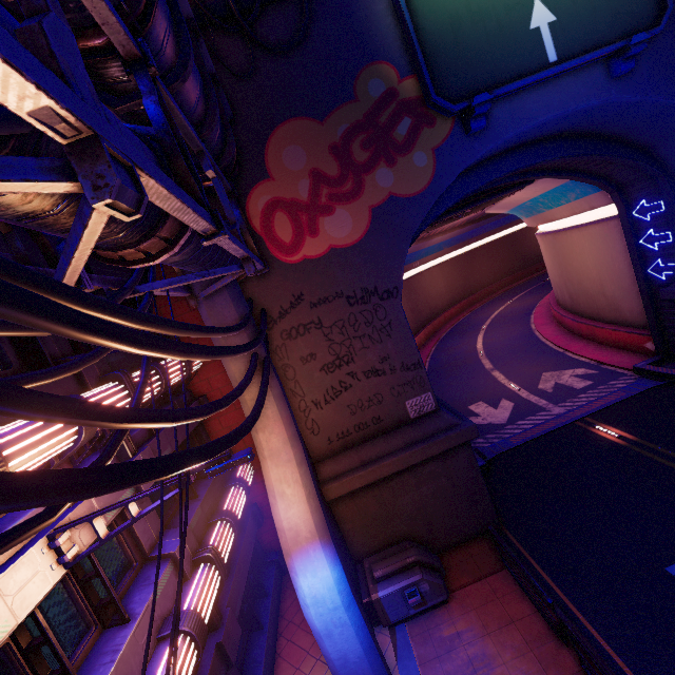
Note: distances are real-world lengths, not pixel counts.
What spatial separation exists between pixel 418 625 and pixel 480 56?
1617cm

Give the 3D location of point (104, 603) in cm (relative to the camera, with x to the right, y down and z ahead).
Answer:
(-404, 463, 587)

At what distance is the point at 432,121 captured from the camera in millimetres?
10312

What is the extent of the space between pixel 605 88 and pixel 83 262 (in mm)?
15052

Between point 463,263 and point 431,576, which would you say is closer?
point 431,576

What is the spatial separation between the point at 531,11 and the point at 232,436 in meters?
13.7

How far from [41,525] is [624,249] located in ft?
78.9

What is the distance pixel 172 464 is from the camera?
2.75m

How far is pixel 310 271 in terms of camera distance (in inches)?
412

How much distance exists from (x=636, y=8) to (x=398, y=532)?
57.3 feet

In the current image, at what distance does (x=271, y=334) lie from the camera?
1055 centimetres

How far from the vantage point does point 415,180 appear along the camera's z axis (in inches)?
411

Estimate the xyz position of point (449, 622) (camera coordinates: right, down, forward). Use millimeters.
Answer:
(3053, 7753, 9172)

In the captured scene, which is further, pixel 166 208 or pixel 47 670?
pixel 47 670

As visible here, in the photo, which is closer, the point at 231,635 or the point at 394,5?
the point at 231,635

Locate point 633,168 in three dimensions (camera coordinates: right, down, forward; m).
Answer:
(12.77, -7.31, 14.57)

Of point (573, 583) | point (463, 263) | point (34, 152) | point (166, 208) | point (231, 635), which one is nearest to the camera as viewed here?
point (34, 152)

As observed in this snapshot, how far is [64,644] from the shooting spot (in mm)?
5367

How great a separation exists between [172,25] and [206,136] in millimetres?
1847

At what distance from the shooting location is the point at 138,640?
19.2 feet

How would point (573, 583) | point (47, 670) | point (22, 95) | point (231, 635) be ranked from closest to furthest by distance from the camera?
1. point (22, 95)
2. point (47, 670)
3. point (231, 635)
4. point (573, 583)

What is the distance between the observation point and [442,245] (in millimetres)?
46812

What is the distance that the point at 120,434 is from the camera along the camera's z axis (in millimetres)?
3826
